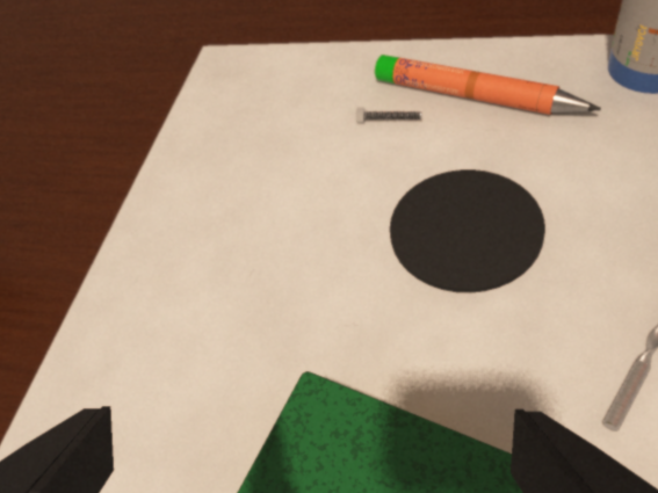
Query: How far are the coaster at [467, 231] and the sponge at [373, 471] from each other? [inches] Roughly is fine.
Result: 6 in.
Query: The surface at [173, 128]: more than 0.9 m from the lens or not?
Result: No.
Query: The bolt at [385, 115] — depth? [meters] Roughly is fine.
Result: 0.40 m.
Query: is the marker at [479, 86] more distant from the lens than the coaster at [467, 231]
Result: Yes.
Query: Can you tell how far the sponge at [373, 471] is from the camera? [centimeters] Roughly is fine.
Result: 23 cm.
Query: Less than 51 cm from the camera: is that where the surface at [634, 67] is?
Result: Yes.
